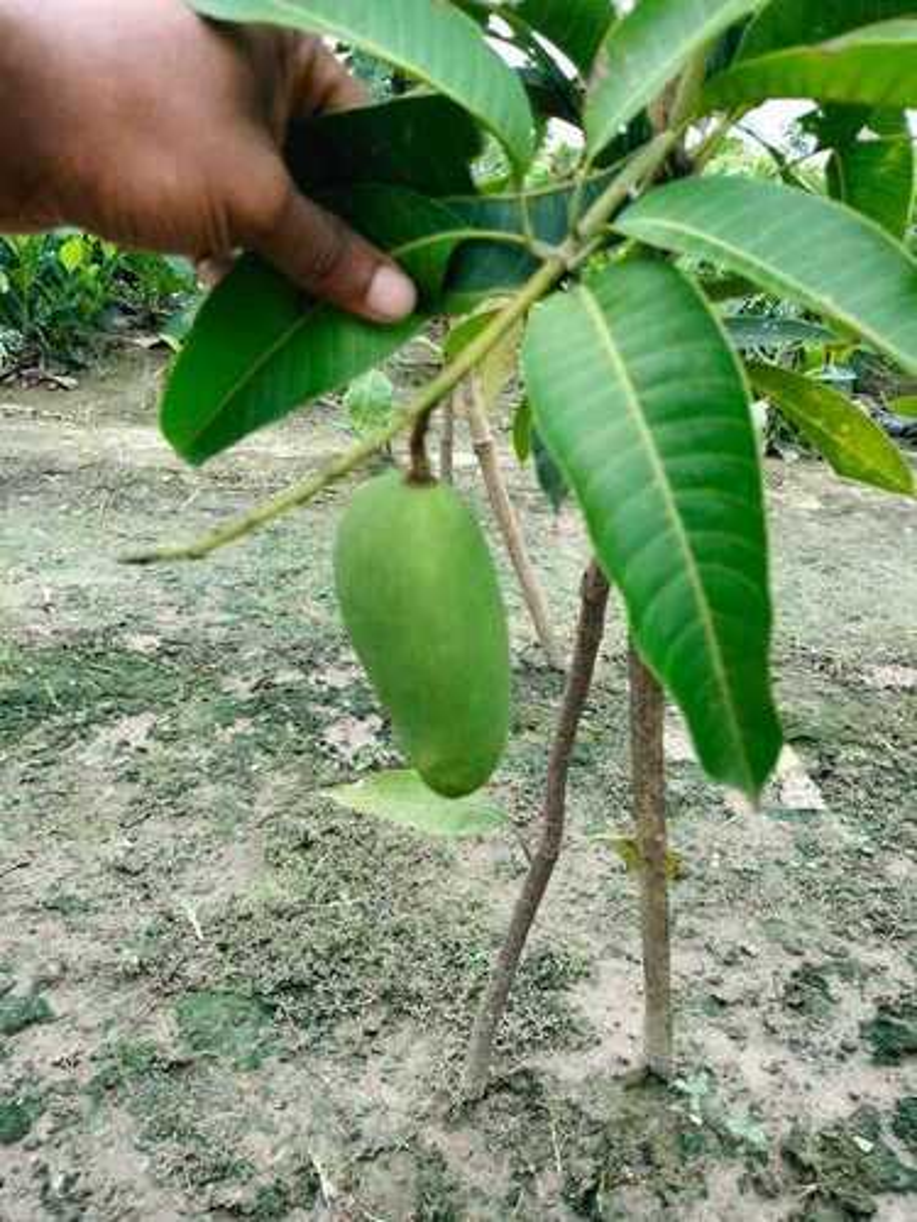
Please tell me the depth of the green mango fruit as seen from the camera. 64.2 centimeters
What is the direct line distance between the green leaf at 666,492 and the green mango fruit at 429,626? 11.6 centimeters
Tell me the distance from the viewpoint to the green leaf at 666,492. 56.1 centimeters
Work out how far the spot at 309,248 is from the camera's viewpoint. 67.8 centimeters
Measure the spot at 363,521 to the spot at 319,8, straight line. 17.3 centimeters
